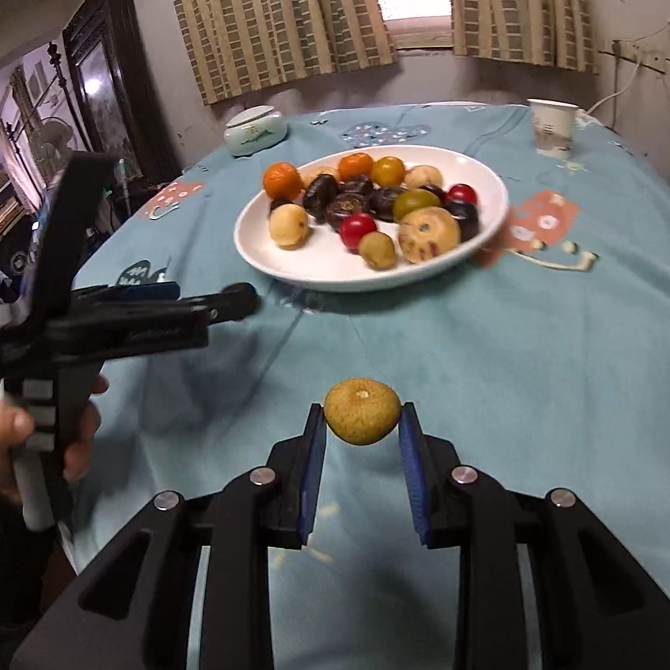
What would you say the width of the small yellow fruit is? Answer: around 0.027 m
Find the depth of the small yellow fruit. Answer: around 0.107 m
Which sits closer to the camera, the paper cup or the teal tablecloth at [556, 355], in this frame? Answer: the teal tablecloth
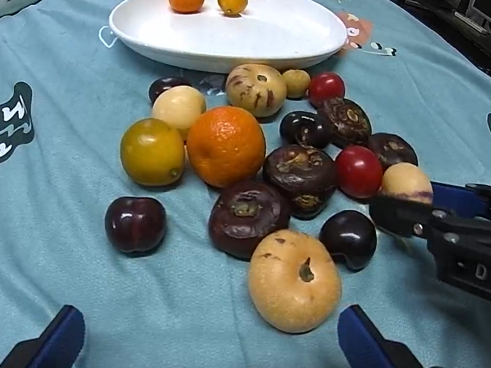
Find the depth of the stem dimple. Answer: around 0.136 m
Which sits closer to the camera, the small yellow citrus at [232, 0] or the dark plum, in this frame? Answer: the dark plum
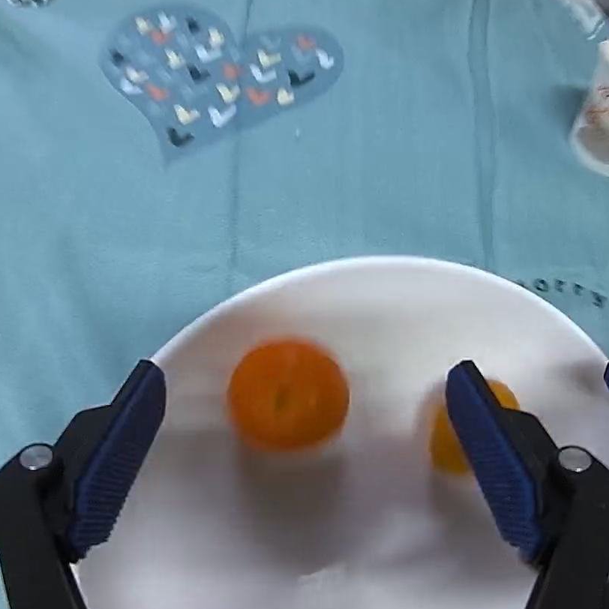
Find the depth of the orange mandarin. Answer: around 0.154 m
